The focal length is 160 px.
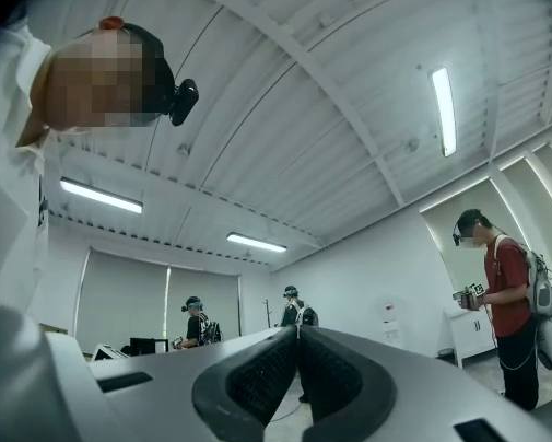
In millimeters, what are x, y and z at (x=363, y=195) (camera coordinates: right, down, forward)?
(1457, -468, 2558)

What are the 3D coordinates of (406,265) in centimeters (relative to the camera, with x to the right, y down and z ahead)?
(225.1, 71.7, 226.9)

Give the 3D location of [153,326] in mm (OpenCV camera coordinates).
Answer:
(-2609, 2040, 2628)

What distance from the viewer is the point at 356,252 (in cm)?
310.5

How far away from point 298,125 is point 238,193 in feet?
4.01

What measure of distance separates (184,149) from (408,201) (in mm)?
3428

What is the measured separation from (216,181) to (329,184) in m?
1.56

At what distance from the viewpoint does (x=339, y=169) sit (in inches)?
82.77

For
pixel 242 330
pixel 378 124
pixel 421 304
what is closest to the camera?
pixel 378 124

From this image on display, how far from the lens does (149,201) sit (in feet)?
7.46

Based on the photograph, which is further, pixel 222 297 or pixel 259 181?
pixel 222 297

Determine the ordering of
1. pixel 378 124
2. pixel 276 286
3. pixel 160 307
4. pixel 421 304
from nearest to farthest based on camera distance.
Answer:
pixel 378 124
pixel 421 304
pixel 160 307
pixel 276 286

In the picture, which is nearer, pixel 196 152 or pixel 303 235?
pixel 196 152

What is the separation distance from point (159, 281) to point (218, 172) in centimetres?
285.7

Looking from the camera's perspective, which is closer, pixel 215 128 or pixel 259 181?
pixel 215 128

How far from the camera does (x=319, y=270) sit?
3.67m

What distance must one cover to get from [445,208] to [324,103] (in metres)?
2.70

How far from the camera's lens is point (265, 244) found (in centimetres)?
295.0

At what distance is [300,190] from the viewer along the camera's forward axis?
242.8 cm

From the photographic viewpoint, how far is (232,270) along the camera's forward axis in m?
4.15

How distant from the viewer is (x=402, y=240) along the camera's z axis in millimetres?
2465

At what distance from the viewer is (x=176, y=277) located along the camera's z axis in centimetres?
340.2

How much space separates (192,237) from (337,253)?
10.239 ft
